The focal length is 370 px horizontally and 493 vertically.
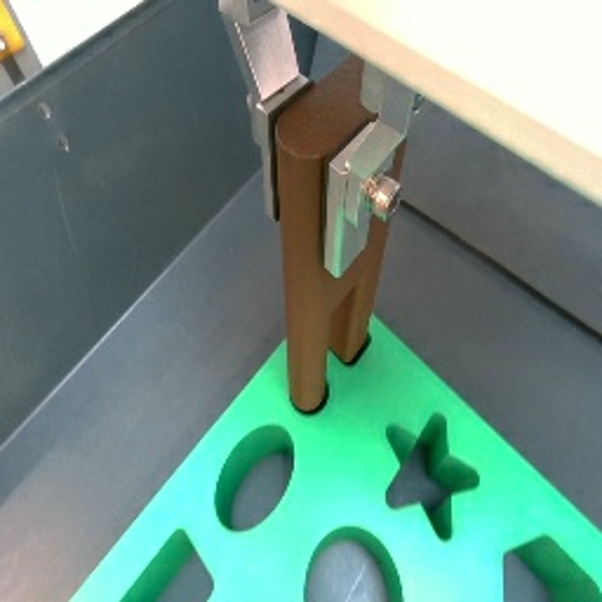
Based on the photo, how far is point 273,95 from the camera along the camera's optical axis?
0.407 feet

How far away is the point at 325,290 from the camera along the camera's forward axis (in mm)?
157

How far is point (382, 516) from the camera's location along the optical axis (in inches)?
8.26

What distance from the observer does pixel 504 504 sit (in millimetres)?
209

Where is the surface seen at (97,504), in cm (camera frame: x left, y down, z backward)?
(14.6, 11.4, -27.0)

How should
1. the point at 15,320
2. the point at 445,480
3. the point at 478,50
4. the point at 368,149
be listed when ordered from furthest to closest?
the point at 15,320 > the point at 445,480 > the point at 368,149 > the point at 478,50

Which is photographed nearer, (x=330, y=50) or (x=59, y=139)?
(x=59, y=139)

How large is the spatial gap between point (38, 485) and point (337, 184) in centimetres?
29.9

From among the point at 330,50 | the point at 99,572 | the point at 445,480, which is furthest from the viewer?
the point at 330,50

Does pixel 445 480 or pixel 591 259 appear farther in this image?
pixel 591 259

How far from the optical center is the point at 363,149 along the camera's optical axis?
11.0 cm

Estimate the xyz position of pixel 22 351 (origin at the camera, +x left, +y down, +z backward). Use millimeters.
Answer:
(213, 30, -285)

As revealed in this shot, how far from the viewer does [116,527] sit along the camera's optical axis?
0.263 meters

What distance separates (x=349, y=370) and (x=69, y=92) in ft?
0.814

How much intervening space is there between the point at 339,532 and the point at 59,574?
196mm

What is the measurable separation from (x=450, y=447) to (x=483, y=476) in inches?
0.82

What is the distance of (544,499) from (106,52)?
366mm

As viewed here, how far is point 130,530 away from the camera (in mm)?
214

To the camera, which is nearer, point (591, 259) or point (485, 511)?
point (485, 511)

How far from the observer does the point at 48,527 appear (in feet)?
0.870

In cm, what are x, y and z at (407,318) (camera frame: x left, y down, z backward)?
(-9.9, 1.2, -32.0)

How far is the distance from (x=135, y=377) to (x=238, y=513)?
5.03 inches

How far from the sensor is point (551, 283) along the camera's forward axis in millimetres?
309
